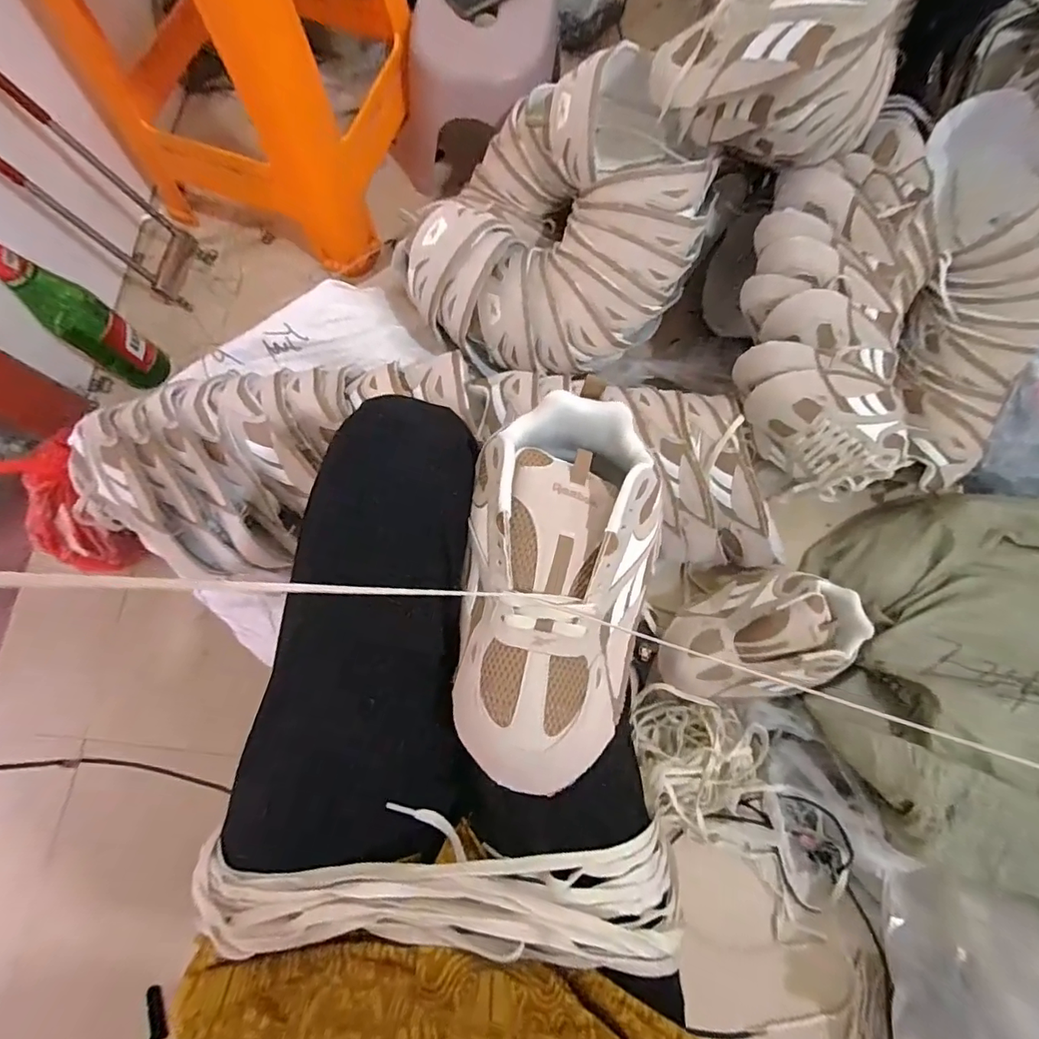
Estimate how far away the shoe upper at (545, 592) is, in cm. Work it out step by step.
Endpoints: (580, 395), (529, 795)
Actual span ≈ 25.8 cm
Span in pixels = √((580 - 529)² + (795 - 395)²) = 403 px
Focal length ≈ 510 px
Depth = focal length · actual span / span in pixels = 510 · 25.8 / 403 = 32.7 cm
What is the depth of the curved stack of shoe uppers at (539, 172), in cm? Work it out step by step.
Endpoints: (650, 53), (425, 321)
Actual span ≈ 45.2 cm
Span in pixels = √((650 - 425)² + (321 - 53)²) = 350 px
Depth = focal length · actual span / span in pixels = 510 · 45.2 / 350 = 65.9 cm
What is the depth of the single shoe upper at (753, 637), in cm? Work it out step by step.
Endpoints: (656, 665), (872, 624)
Actual span ≈ 26.8 cm
Span in pixels = √((872 - 656)² + (665 - 624)²) = 220 px
Depth = focal length · actual span / span in pixels = 510 · 26.8 / 220 = 62.1 cm
